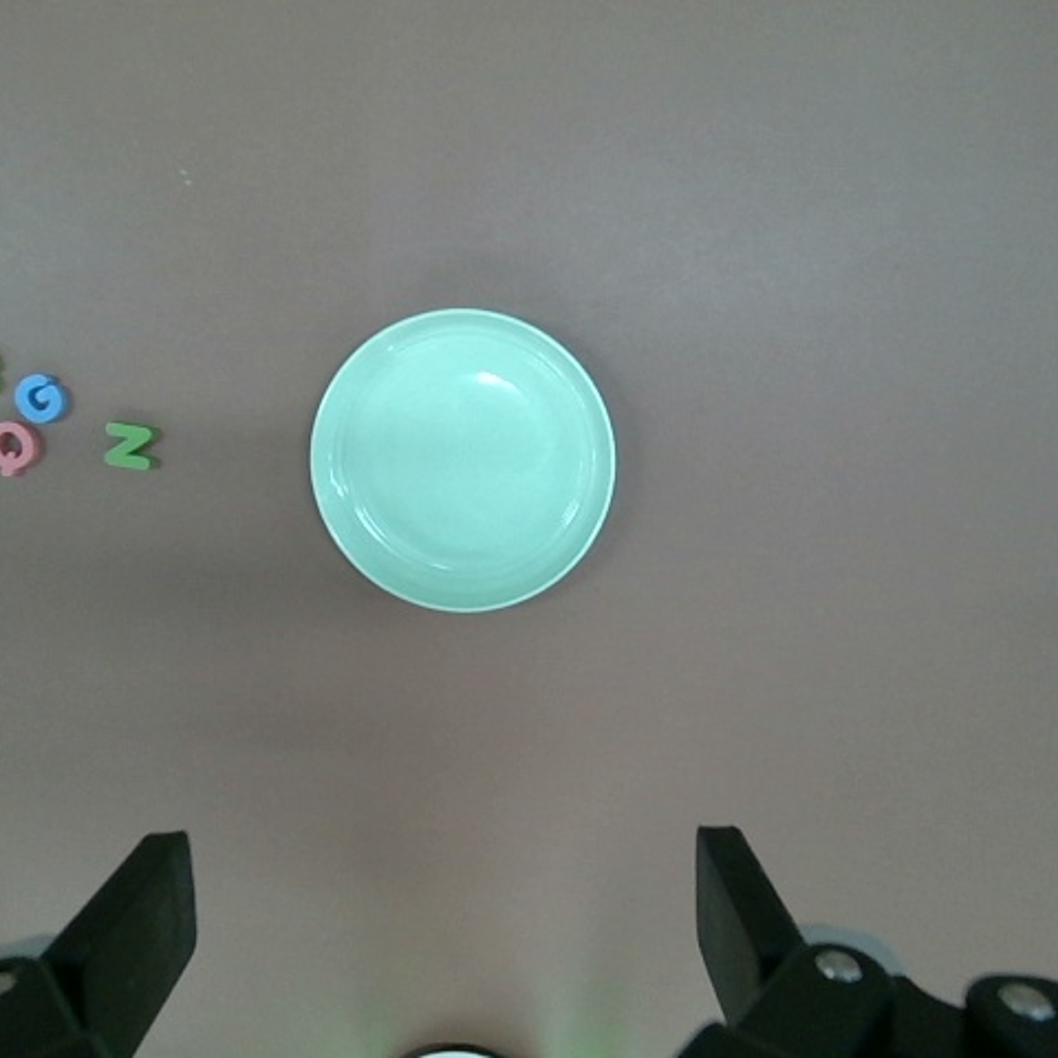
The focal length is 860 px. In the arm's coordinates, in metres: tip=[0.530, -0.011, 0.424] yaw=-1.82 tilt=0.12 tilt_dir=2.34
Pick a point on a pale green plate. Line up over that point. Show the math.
Pale green plate: at (463, 459)
Spot straight below the gripper: (517, 486)
Gap right in the picture ≈ -0.036 m
Gap up in the picture ≈ 0.019 m
Picture right, in the arm's axes = (cos(yaw), sin(yaw)) = (cos(-1.82), sin(-1.82)) = (-0.247, -0.969)
Picture up, in the arm's axes = (-sin(yaw), cos(yaw)) = (0.969, -0.247)
Move = gap right × picture right + gap up × picture up = -0.036 × (-0.247, -0.969) + 0.019 × (0.969, -0.247) = (0.027, 0.030) m
Target = tip + move = (0.530, -0.011) + (0.027, 0.030) = (0.557, 0.019) m
Length of the move = √(0.027² + 0.030²) = 0.040 m
Lined up to begin with (within 0.02 m)? 0.040 ≥ 0.02, so no
